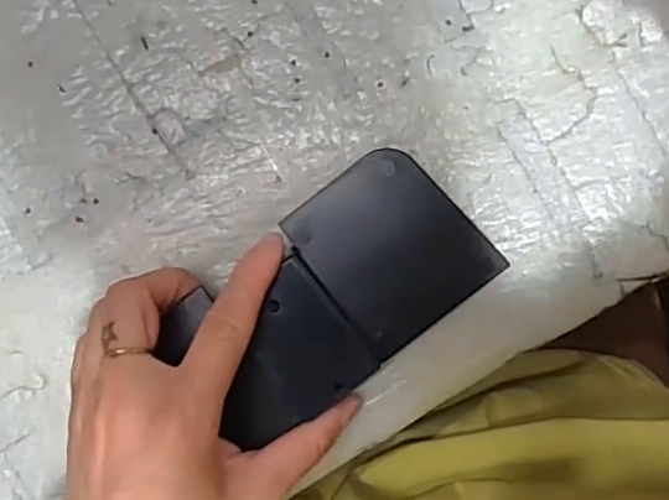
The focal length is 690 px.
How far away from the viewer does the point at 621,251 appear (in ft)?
0.98

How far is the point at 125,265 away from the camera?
30.4cm

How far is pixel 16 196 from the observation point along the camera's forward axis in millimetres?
304

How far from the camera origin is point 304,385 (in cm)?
27.7

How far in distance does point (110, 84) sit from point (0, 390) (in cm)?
14.4

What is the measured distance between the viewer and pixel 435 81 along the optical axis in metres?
0.30

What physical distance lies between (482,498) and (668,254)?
134 millimetres

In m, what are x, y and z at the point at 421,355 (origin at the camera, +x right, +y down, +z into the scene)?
(0.039, 0.047, 0.307)

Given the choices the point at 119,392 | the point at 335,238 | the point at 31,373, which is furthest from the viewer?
the point at 31,373

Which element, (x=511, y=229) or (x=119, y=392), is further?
(x=511, y=229)

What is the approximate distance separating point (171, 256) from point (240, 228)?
0.03 meters

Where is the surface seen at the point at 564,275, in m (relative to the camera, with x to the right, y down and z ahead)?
(0.100, 0.011, 0.301)

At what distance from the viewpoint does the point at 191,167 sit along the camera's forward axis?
0.30 metres

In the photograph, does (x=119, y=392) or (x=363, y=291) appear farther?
(x=363, y=291)

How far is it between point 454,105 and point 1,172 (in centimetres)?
20.0

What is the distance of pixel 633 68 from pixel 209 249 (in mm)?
199

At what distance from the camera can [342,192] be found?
27.6cm

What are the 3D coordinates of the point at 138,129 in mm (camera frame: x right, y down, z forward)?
(-86, -53, 300)

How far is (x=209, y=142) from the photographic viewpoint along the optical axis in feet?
0.99

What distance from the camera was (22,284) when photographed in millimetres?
305

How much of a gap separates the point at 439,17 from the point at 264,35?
76 mm

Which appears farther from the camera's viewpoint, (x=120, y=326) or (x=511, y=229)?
(x=511, y=229)

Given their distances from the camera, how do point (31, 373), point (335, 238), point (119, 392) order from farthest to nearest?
point (31, 373) → point (335, 238) → point (119, 392)
